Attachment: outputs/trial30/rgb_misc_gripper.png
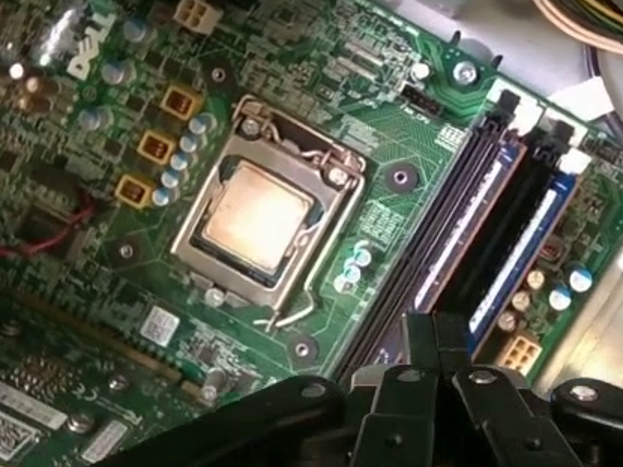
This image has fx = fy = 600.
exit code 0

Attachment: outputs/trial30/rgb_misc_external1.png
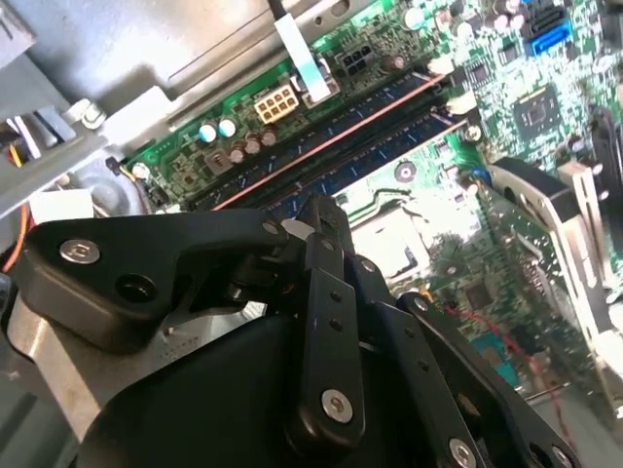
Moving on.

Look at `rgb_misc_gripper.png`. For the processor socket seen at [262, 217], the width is 5.1 centimeters.
